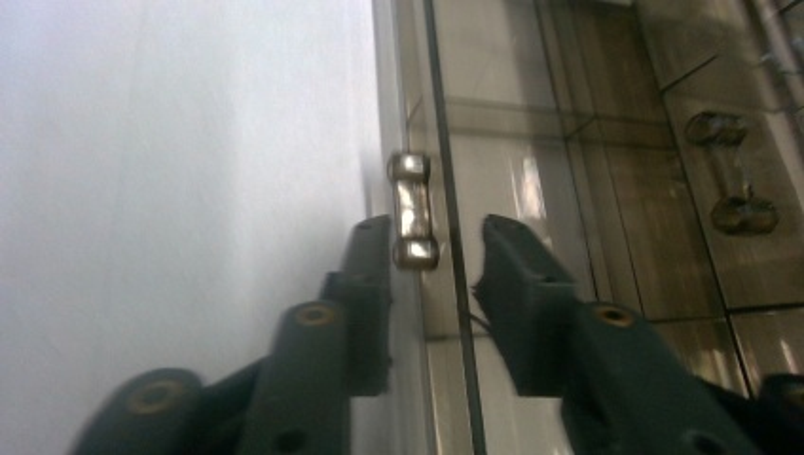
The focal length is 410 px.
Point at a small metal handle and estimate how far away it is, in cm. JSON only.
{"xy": [414, 211], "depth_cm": 9.8}
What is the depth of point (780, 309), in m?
0.101
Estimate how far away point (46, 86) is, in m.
0.112
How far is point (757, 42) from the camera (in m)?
0.107
